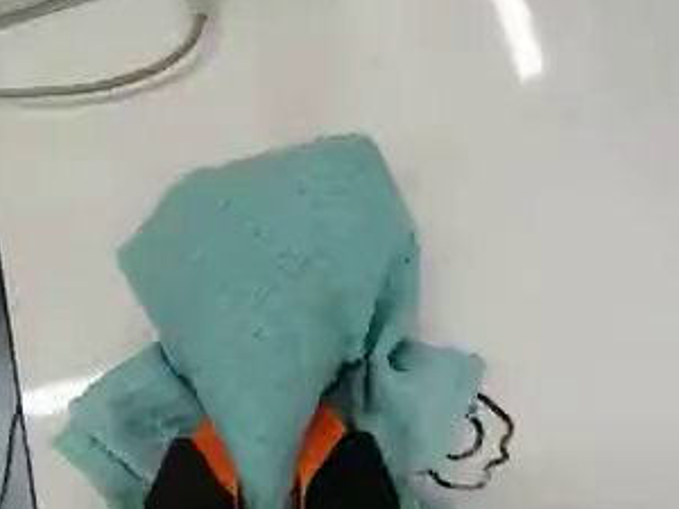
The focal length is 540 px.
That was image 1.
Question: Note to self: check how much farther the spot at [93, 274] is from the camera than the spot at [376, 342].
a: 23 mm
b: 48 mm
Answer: b

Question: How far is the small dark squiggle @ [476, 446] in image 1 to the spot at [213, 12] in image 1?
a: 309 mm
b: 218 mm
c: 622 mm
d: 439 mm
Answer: b

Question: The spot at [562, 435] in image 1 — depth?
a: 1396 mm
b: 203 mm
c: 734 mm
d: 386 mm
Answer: b

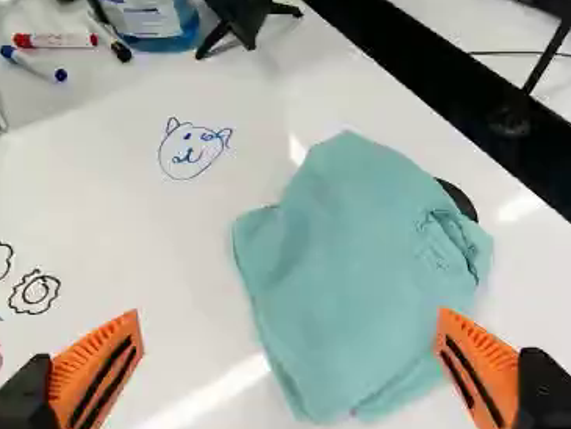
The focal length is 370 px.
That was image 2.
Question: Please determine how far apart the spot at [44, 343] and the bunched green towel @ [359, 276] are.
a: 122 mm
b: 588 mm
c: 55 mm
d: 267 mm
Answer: d

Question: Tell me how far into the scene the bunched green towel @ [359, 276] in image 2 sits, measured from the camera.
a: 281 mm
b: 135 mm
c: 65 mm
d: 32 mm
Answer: a

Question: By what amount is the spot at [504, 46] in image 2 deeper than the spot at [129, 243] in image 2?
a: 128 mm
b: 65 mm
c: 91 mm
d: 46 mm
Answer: c

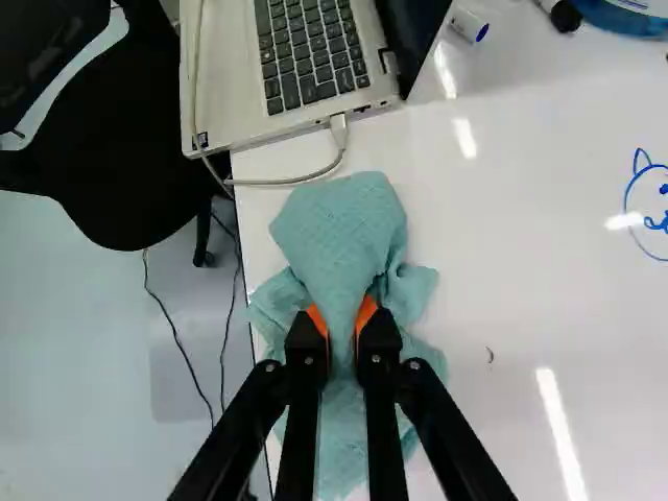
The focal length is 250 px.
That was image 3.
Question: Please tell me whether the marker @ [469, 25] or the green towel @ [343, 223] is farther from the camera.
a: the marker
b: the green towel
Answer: a

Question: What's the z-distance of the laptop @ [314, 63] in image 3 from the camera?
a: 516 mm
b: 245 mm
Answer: b

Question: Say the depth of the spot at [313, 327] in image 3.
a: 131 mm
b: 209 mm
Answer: a

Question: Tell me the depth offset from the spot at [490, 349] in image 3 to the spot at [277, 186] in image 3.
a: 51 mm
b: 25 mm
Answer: a

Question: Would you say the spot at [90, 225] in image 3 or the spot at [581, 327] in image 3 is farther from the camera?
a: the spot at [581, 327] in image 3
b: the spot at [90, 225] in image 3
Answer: b

